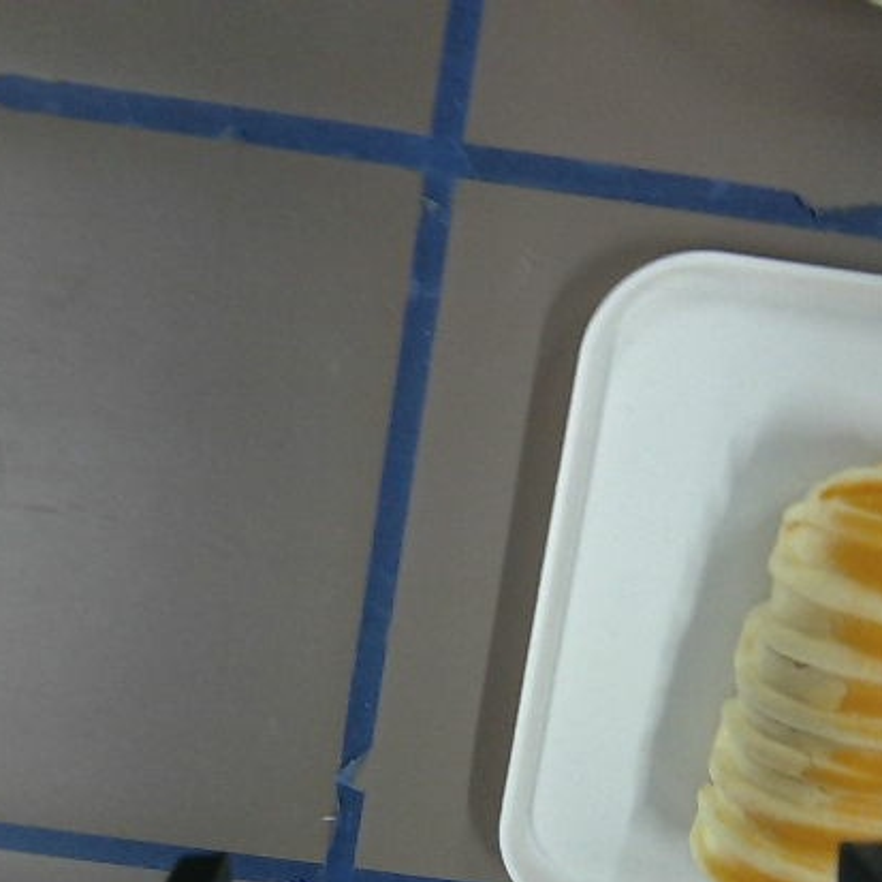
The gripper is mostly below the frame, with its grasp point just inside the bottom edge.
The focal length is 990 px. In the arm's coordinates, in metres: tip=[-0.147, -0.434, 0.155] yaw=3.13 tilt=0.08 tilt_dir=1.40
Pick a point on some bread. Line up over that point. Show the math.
Bread: at (861, 652)
Going straight down, the gripper lands at: (500, 610)
Offset right in the image: about 0.101 m
Offset up in the image: about -0.003 m
Image right, in the arm's axes = (cos(yaw), sin(yaw)) = (cos(3.13), sin(3.13)) = (-1.000, 0.012)
Image up, in the arm's axes = (-sin(yaw), cos(yaw)) = (-0.012, -1.000)
Move = offset right * image right + offset up * image up = 0.101 * (-1.000, 0.012) + (-0.003) * (-0.012, -1.000) = (-0.101, 0.004) m
Target = tip + move = (-0.147, -0.434) + (-0.101, 0.004) = (-0.248, -0.430) m
Length of the move = sqrt((-0.101)^2 + 0.004^2) = 0.101 m
Lined up before the move (within 0.02 m)? 0.101 >= 0.02, so no
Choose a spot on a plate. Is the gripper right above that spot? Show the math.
Plate: at (742, 379)
Going straight down, the gripper lands at: (500, 610)
Offset right in the image: about 0.074 m
Offset up in the image: about 0.074 m
Image right, in the arm's axes = (cos(yaw), sin(yaw)) = (cos(3.13), sin(3.13)) = (-1.000, 0.012)
Image up, in the arm's axes = (-sin(yaw), cos(yaw)) = (-0.012, -1.000)
Move = offset right * image right + offset up * image up = 0.074 * (-1.000, 0.012) + 0.074 * (-0.012, -1.000) = (-0.075, -0.073) m
Target = tip + move = (-0.147, -0.434) + (-0.075, -0.073) = (-0.222, -0.507) m
Length of the move = sqrt((-0.075)^2 + (-0.073)^2) = 0.105 m
Lined up (within 0.02 m)? 0.105 >= 0.02, so no
